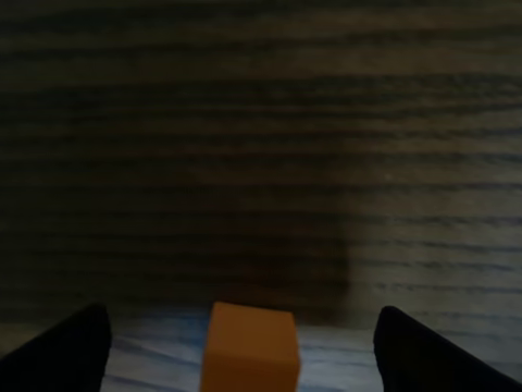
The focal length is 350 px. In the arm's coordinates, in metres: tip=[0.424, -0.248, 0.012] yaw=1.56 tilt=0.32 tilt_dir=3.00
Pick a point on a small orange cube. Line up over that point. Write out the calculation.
Small orange cube: pixel (251, 347)
Where the gripper would land: (238, 327)
Gap right in the picture ≈ 0.004 m
Gap up in the picture ≈ -0.003 m
Picture right, in the arm's axes = (cos(yaw), sin(yaw)) = (cos(1.56), sin(1.56)) = (0.011, 1.000)
Picture up, in the arm's axes = (-sin(yaw), cos(yaw)) = (-1.000, 0.011)
Move = gap right × picture right + gap up × picture up = 0.004 × (0.011, 1.000) + (-0.003) × (-1.000, 0.011) = (0.003, 0.004) m
New position = tip + move = (0.424, -0.248) + (0.003, 0.004) = (0.427, -0.244) m
Length of the move = √(0.003² + 0.004²) = 0.005 m
Lined up before the move (within 0.02 m)? 0.005 < 0.02, so yes
